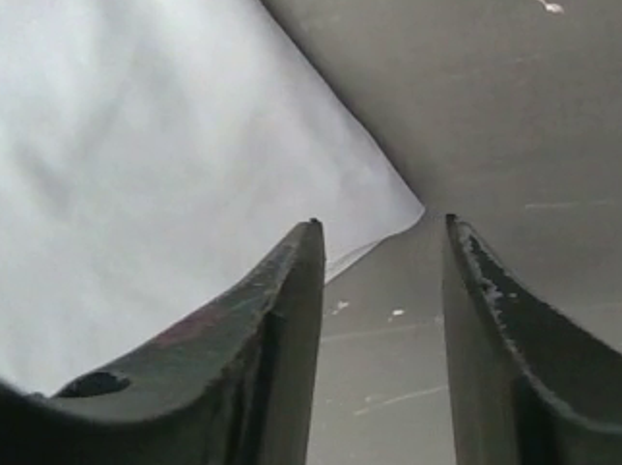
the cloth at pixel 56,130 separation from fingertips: 8.2cm
